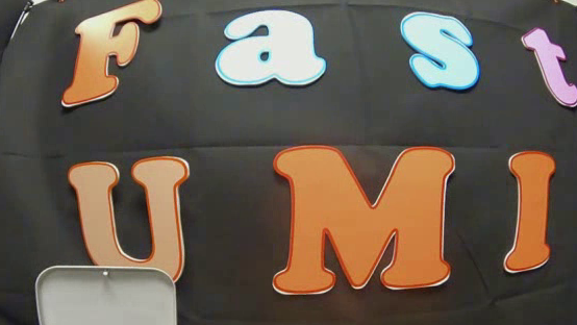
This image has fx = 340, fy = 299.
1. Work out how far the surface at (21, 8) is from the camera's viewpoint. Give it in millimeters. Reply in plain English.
The surface at (21, 8) has a depth from the camera of 819 mm.
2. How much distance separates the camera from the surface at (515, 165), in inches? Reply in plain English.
The range from the camera to the surface at (515, 165) is 27.1 in.
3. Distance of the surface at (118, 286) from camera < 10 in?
no
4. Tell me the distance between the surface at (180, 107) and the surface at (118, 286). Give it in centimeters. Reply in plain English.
In the real scene, the surface at (180, 107) and the surface at (118, 286) are separated by 49.3 cm, point to point.
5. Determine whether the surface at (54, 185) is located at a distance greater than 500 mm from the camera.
yes
